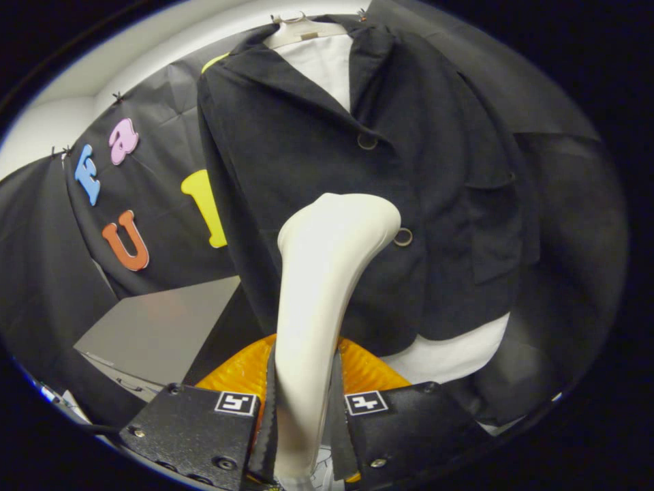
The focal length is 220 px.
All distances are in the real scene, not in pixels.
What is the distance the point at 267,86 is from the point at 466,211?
29.6 cm

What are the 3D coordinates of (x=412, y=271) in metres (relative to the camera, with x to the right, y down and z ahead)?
(0.105, 0.035, 0.253)

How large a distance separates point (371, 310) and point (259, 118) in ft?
1.04

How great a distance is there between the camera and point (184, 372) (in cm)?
18.1

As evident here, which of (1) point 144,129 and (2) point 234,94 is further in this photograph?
(1) point 144,129

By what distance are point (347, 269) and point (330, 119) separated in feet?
0.63

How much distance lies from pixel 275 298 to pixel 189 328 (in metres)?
0.16

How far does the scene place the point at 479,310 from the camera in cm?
24.7

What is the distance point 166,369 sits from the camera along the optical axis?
184mm

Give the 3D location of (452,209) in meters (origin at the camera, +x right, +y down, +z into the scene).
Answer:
(0.148, -0.048, 0.223)

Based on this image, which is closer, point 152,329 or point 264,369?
point 264,369

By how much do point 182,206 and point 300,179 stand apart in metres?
0.64

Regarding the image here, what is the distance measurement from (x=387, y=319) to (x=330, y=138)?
268 mm

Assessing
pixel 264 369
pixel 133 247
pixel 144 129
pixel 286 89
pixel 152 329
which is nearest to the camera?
pixel 264 369

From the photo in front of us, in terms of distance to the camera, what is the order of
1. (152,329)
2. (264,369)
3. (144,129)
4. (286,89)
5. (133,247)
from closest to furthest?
(264,369) → (286,89) → (152,329) → (144,129) → (133,247)

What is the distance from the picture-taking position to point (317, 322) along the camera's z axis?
0.11 meters

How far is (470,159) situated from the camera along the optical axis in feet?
0.65

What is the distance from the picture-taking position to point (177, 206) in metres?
0.65

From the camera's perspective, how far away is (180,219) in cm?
67.7

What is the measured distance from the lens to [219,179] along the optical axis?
0.29 m

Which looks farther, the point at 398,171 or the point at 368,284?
the point at 368,284

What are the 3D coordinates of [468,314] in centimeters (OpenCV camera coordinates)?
(20.6, 11.1, 25.1)

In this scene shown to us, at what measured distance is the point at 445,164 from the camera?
0.21m
